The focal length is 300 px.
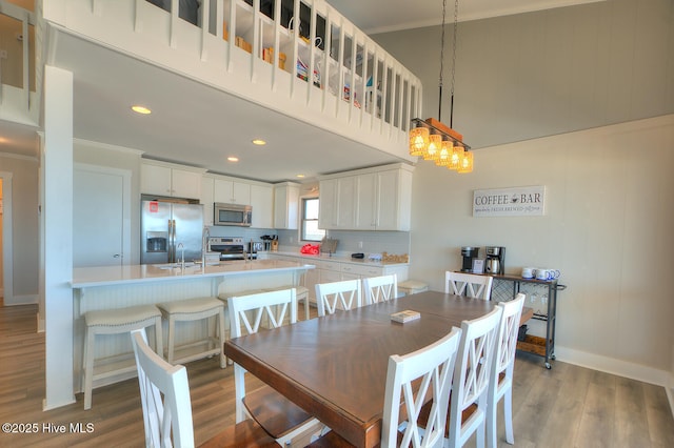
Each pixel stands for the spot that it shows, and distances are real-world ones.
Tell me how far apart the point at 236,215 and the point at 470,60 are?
4.46m

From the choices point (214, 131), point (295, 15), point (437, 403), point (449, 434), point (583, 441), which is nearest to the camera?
point (437, 403)

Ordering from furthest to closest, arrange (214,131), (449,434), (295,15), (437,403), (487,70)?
1. (487,70)
2. (214,131)
3. (295,15)
4. (449,434)
5. (437,403)

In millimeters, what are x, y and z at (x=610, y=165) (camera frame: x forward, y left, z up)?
(2928, -2704, 578)

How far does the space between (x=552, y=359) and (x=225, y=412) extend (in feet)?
10.7

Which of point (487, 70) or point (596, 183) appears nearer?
point (596, 183)

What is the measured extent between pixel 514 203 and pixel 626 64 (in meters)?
1.61

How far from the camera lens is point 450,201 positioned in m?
4.04

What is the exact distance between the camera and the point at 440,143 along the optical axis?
6.70 feet

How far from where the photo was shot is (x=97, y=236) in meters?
3.65

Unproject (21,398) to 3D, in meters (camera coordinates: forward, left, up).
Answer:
(2.16, 2.30, -1.27)

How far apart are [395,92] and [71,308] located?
13.4ft

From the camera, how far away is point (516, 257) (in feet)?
11.3

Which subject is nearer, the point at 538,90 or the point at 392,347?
the point at 392,347

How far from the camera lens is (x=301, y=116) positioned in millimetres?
2711

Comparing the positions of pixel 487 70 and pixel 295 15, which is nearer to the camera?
pixel 295 15

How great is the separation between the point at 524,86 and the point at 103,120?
4533 millimetres

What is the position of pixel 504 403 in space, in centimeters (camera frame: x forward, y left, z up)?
(189, -107, -115)

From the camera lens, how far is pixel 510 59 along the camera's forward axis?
3.57 m

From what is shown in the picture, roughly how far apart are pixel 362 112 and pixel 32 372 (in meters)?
3.93

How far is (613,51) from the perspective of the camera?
2.94 meters

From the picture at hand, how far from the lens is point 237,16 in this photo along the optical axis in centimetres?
264

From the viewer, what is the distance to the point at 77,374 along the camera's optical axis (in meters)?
2.29
